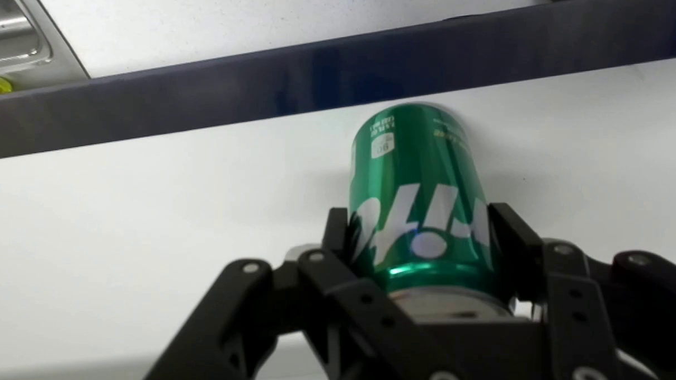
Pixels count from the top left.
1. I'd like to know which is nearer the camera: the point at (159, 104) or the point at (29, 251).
The point at (159, 104).
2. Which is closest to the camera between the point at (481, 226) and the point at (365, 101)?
The point at (481, 226).
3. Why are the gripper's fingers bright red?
The gripper's fingers are not red; they are black.
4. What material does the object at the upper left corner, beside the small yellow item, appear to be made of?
It appears to be made of shiny metal, such as stainless steel.
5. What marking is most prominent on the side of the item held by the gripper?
Large white lettering
